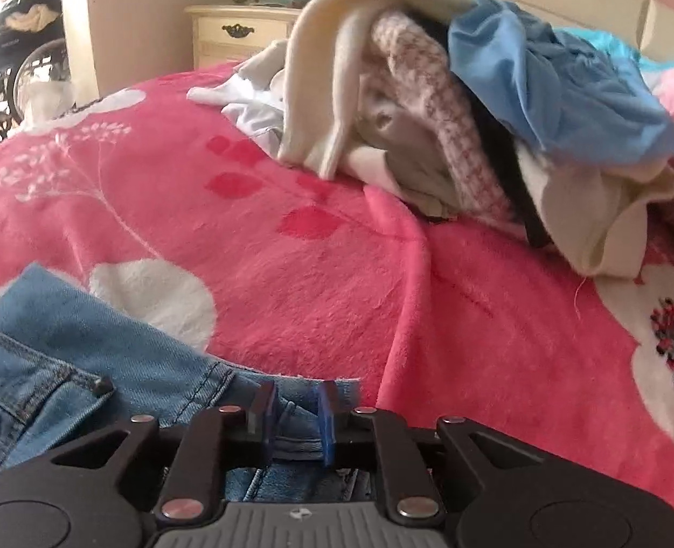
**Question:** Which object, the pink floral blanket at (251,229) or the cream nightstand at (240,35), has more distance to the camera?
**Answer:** cream nightstand

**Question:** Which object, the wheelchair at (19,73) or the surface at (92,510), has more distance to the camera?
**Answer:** wheelchair at (19,73)

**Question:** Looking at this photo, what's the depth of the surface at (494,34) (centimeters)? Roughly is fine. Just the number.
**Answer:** 25

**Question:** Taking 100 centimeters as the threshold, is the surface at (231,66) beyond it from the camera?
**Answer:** no

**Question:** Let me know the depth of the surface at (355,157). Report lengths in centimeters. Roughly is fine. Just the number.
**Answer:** 33

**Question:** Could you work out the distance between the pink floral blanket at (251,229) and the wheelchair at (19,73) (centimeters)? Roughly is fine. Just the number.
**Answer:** 174

